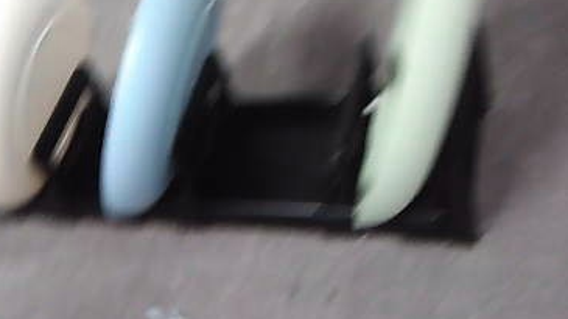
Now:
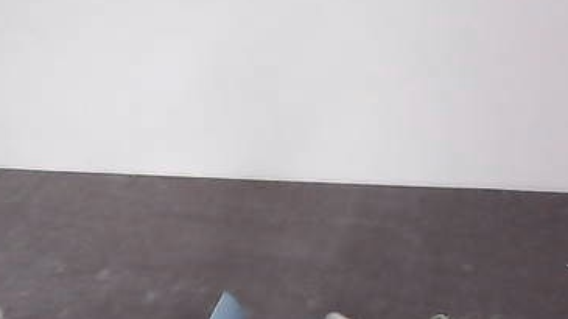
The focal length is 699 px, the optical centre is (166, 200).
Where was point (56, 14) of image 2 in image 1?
out of view
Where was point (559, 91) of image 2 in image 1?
out of view
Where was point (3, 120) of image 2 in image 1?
out of view
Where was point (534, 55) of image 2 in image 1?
out of view
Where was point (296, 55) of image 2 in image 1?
out of view
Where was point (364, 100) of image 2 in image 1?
out of view
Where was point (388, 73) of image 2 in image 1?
out of view
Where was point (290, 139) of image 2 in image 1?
out of view
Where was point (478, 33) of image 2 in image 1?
out of view
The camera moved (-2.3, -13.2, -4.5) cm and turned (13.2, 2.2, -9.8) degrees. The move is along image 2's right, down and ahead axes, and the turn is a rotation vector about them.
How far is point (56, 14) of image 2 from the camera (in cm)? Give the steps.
Match in image 1: out of view, so can't triangulate
Depth: about 87.8 cm
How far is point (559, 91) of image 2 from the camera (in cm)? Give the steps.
Match in image 1: out of view, so can't triangulate
Depth: about 68.9 cm
